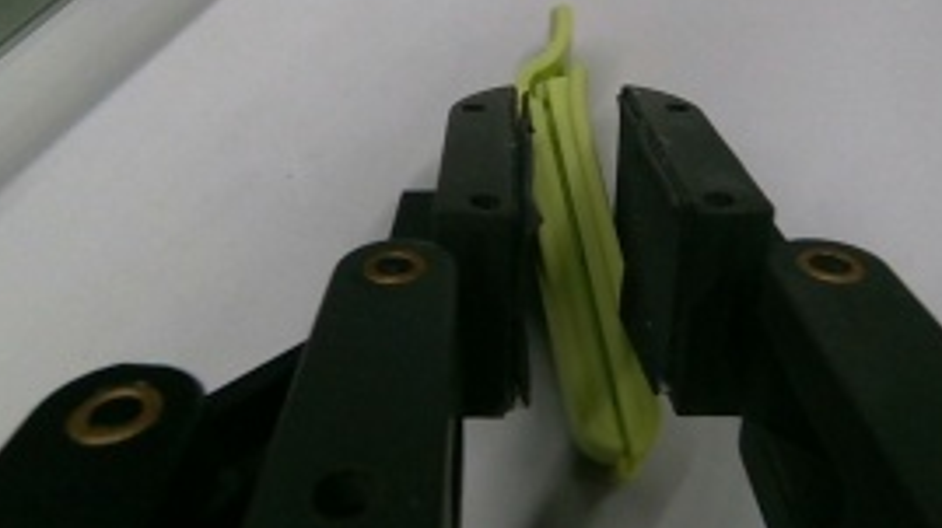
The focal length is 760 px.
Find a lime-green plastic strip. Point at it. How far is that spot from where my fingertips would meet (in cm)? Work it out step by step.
Where the fingertips would meet: pixel (586, 167), depth: about 11.2 cm
Lime-green plastic strip: pixel (583, 260), depth: about 9.5 cm
Forward = object depth - fingertip depth = 9.5 - 11.2 = -1.7 cm
Right of the fingertips: about -0.2 cm
Down from the fingertips: about 1.1 cm
Distance = sqrt(forward^2 + right^2 + down^2) = sqrt((-1.7)^2 + (-0.2)^2 + 1.1^2) = 2.0 cm
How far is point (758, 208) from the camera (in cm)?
7.1
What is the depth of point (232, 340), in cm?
10.5
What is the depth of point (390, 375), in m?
0.056
